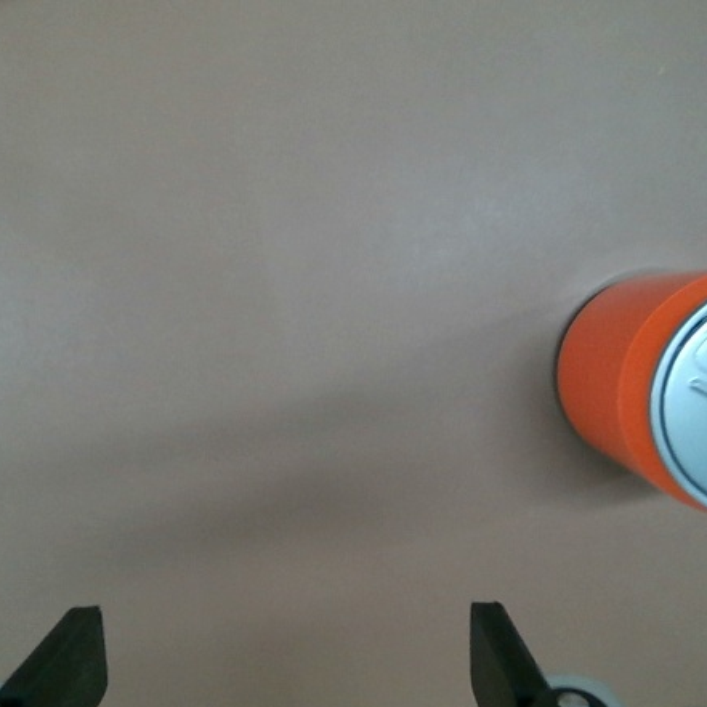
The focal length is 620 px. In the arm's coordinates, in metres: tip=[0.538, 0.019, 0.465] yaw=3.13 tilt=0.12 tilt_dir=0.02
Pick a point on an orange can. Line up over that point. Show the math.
Orange can: pixel (698, 377)
Spot straight below the gripper: (370, 390)
Error right in the picture ≈ 0.224 m
Error up in the picture ≈ 0.033 m
Picture right, in the arm's axes = (cos(yaw), sin(yaw)) = (cos(3.13), sin(3.13)) = (-1.000, 0.012)
Picture up, in the arm's axes = (-sin(yaw), cos(yaw)) = (-0.012, -1.000)
Move = error right × picture right + error up × picture up = 0.224 × (-1.000, 0.012) + 0.033 × (-0.012, -1.000) = (-0.224, -0.030) m
Target = tip + move = (0.538, 0.019) + (-0.224, -0.030) = (0.314, -0.011) m
Distance to move = √((-0.224)² + (-0.030)²) = 0.226 m
Lined up before the move (within 0.02 m)? 0.226 ≥ 0.02, so no
